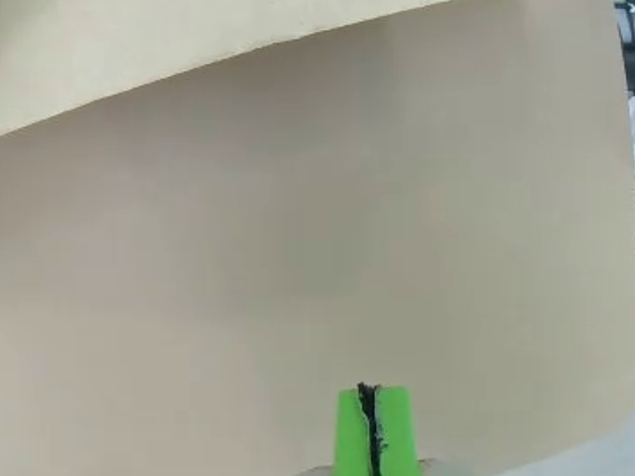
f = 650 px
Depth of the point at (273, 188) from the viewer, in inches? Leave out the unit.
14.5

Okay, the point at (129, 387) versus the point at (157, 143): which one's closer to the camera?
point at (157, 143)

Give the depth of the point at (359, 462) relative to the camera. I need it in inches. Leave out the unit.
4.8

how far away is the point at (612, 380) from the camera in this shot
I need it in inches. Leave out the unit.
17.1

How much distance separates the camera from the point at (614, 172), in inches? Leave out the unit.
14.9

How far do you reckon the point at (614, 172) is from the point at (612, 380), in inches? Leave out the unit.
6.3

